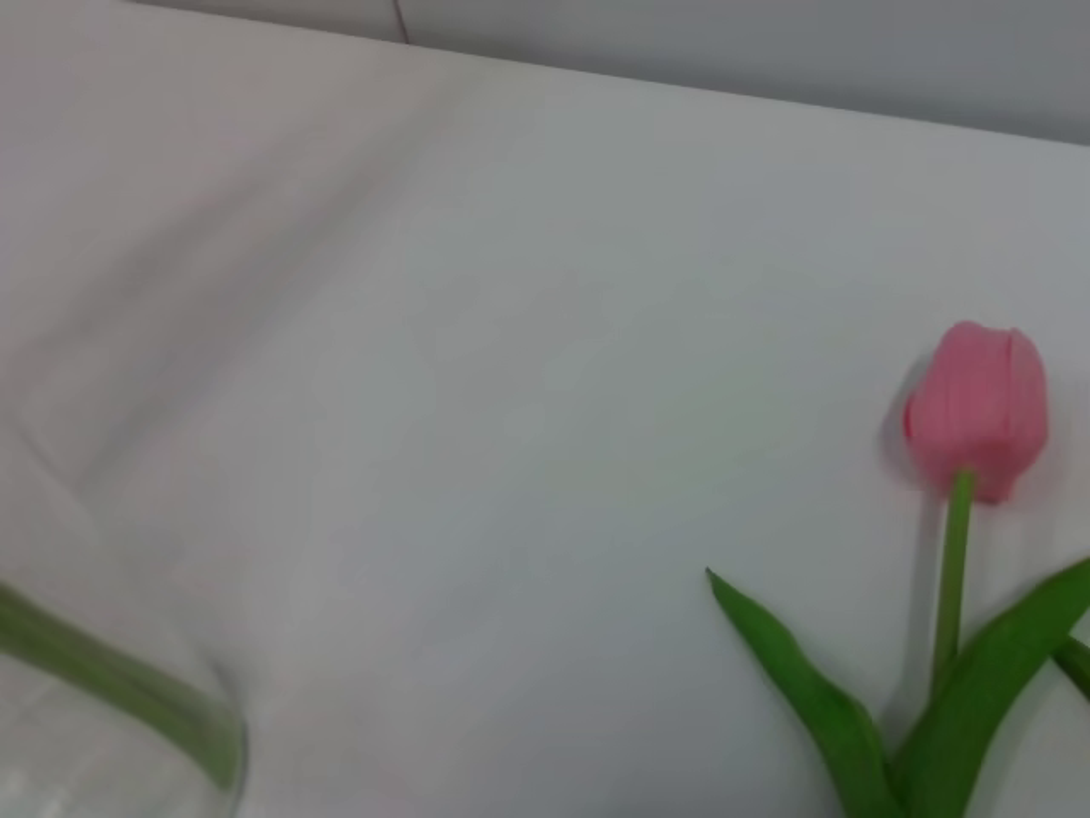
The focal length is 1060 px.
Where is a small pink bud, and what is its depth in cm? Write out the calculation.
Pixel: (978, 408)
Endpoints: (939, 488), (1024, 336)
Span in the image = sqrt((1024 - 939)^2 + (488 - 336)^2) = 174 px
Actual span ≈ 4.9 cm
Depth = focal length * actual span / span in the image = 1060 * 4.9 / 174 = 29.9 cm
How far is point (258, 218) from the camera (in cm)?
43.7
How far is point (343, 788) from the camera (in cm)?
29.7
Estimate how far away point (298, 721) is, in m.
0.310
